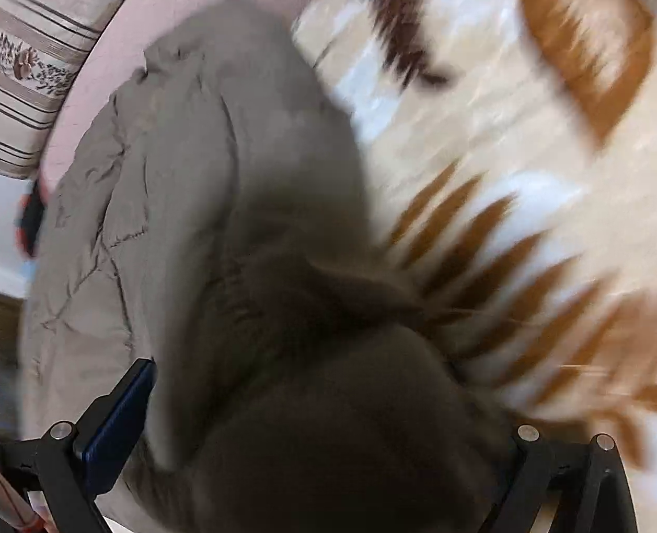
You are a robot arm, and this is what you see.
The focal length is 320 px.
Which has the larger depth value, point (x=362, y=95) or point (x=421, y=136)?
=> point (x=362, y=95)
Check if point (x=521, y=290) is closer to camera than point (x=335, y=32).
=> yes
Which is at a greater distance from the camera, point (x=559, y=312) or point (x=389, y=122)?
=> point (x=389, y=122)
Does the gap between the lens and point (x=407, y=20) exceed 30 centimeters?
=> no
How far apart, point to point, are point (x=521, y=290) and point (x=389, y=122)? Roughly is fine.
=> approx. 10 centimeters
